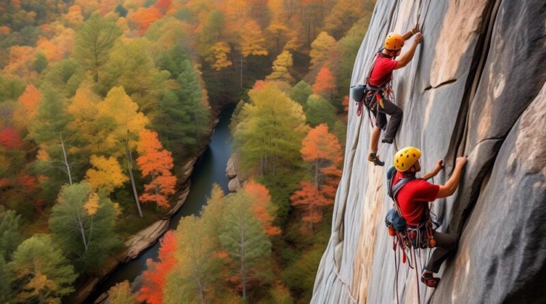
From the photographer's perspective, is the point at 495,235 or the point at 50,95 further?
the point at 50,95

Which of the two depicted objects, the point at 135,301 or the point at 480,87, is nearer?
the point at 480,87

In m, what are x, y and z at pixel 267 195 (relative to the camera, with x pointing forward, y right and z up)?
(23.08, -0.31, -2.36)

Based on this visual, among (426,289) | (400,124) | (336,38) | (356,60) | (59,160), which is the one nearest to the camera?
(426,289)

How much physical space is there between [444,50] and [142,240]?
22654 millimetres

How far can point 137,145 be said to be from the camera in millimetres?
26562

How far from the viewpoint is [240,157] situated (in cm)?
2855

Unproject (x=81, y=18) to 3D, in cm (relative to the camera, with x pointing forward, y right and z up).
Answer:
(5041, -2256, 1576)

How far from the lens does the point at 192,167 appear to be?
31.7m

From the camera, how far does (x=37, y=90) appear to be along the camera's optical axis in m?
29.3

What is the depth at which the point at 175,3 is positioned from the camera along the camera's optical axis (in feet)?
162

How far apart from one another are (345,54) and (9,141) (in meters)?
22.8

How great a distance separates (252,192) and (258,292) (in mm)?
4918

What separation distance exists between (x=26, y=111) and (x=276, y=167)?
16.1 meters

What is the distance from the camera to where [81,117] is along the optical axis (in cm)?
2453

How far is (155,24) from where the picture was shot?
4178cm

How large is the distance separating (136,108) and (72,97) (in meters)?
4.77

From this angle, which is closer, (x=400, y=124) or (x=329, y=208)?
(x=400, y=124)

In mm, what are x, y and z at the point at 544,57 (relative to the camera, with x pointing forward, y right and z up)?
(3811, 2423, 839)

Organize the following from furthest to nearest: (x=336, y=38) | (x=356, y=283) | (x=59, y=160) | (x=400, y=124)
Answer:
(x=336, y=38)
(x=59, y=160)
(x=356, y=283)
(x=400, y=124)

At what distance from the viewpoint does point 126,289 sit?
18.9 meters

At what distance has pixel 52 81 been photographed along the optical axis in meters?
30.3

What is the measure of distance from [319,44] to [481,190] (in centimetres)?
3406
